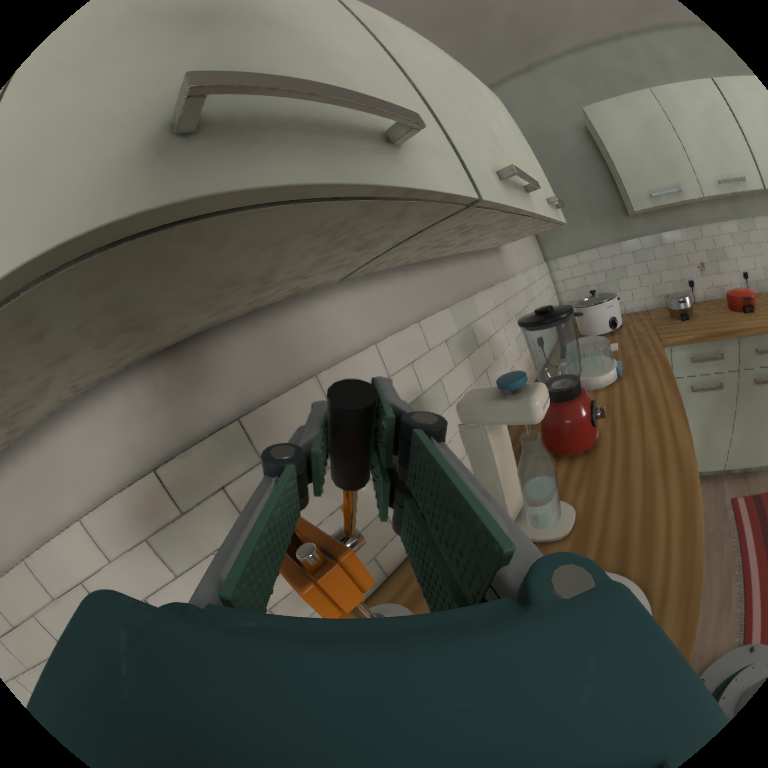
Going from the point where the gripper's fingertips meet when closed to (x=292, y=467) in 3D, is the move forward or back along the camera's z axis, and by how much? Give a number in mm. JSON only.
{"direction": "back", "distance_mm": 63}

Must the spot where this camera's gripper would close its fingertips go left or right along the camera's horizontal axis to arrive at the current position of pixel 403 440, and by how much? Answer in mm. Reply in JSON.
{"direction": "right", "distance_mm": 28}

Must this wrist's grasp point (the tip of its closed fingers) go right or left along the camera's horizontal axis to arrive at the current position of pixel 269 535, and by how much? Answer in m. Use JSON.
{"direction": "left", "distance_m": 0.017}

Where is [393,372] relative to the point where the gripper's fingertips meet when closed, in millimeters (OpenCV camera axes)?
(39, -54, 426)

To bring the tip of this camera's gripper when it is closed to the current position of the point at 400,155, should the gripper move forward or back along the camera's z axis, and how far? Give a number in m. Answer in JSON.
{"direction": "forward", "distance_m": 0.027}

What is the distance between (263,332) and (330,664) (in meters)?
0.464

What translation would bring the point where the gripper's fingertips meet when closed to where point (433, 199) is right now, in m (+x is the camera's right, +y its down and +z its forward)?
(0.069, -0.216, 0.077)

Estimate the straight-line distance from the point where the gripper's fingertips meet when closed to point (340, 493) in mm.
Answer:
361

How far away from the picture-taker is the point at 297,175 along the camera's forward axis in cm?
13.4

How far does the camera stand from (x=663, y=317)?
41.36 inches

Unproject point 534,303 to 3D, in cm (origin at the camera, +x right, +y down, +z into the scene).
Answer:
(74.4, -39.8, 127.2)

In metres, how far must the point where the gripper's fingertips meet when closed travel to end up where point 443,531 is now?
0.100

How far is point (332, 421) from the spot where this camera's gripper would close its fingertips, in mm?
31

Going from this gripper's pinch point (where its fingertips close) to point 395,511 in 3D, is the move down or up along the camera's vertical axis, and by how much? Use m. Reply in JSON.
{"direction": "down", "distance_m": 0.031}

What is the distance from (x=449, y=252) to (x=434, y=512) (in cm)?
77.8

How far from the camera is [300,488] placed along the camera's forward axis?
0.384 feet

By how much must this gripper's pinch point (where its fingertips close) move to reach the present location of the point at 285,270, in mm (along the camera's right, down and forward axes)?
(-90, -157, 124)

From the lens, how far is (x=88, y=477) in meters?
0.232

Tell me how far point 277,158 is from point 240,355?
0.334m

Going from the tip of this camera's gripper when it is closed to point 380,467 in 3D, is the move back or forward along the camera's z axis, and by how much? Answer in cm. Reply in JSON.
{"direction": "back", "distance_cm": 2.7}
